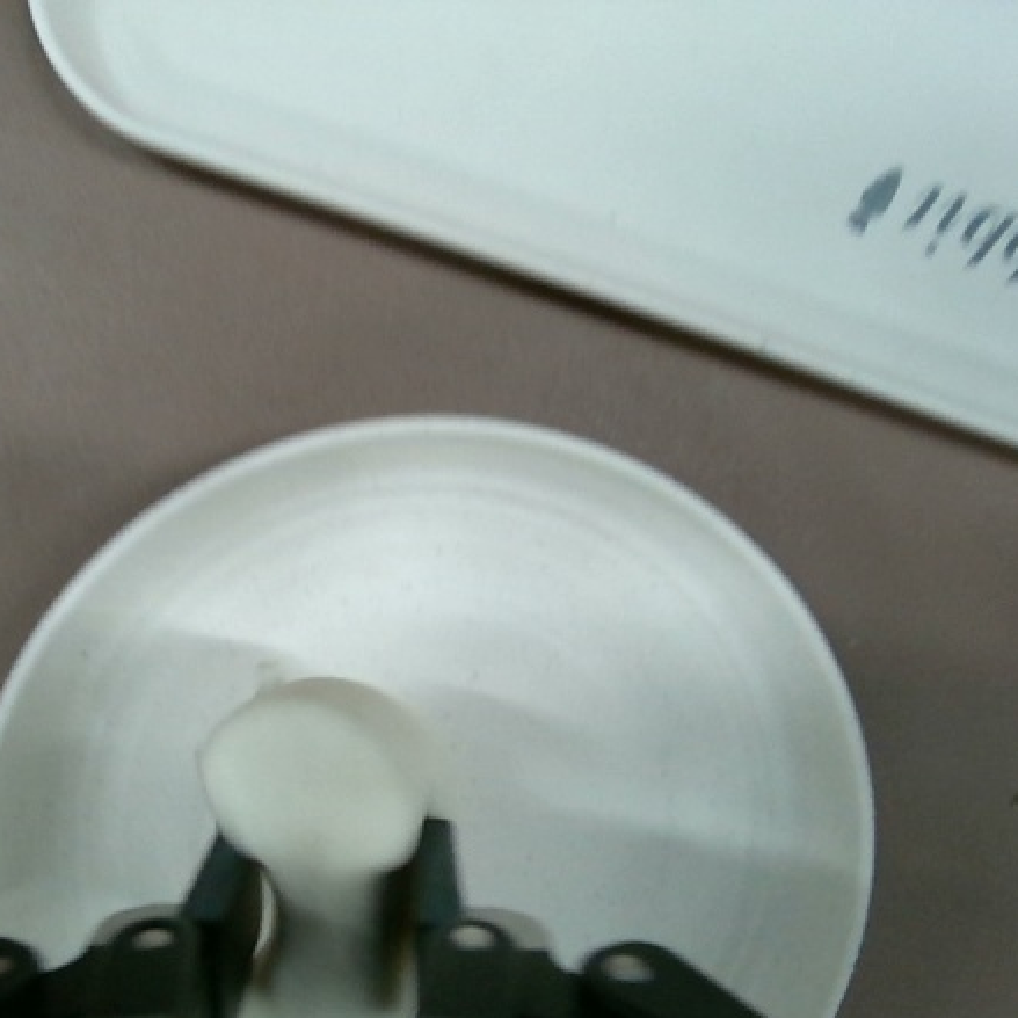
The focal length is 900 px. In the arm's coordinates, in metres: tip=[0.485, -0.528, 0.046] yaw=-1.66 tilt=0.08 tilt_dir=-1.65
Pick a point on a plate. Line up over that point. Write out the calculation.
Plate: at (627, 685)
Spot straight below the gripper: (333, 906)
Error right in the image ≈ 0.068 m
Error up in the image ≈ 0.030 m
Image right, in the arm's axes = (cos(yaw), sin(yaw)) = (cos(-1.66), sin(-1.66)) = (-0.089, -0.996)
Image up, in the arm's axes = (-sin(yaw), cos(yaw)) = (0.996, -0.089)
Move = error right * image right + error up * image up = 0.068 * (-0.089, -0.996) + 0.030 * (0.996, -0.089) = (0.024, -0.070) m
New position = tip + move = (0.485, -0.528) + (0.024, -0.070) = (0.509, -0.598) m
Distance to move = sqrt(0.024^2 + (-0.070)^2) = 0.074 m
Lined up already (within 0.02 m)? 0.074 >= 0.02, so no
